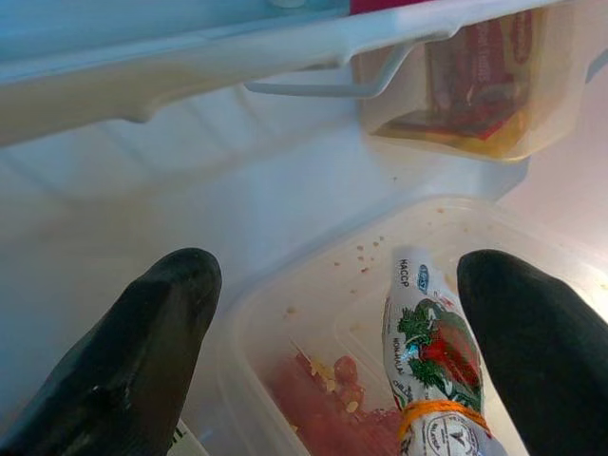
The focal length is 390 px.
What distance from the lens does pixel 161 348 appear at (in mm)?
67

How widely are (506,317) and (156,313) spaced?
0.07m

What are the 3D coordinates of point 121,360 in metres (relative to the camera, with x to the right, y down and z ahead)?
(-0.029, 0.020, 0.059)

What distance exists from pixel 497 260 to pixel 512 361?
22 mm

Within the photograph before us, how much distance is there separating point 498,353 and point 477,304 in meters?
0.01

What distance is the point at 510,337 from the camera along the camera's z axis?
0.08 meters

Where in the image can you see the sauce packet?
(433, 366)

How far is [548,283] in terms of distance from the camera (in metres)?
0.07

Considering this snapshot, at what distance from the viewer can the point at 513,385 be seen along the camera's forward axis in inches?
3.01

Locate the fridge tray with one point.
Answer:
[532, 247]

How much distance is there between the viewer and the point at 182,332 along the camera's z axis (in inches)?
3.05

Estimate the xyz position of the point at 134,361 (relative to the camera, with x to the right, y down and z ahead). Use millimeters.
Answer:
(-27, 20, 60)

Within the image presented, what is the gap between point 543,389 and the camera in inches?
2.69

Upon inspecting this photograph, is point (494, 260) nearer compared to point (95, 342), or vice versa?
point (95, 342)

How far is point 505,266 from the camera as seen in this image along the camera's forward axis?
0.08 meters

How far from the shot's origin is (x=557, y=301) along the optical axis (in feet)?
0.23

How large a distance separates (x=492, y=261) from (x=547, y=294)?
0.72 inches
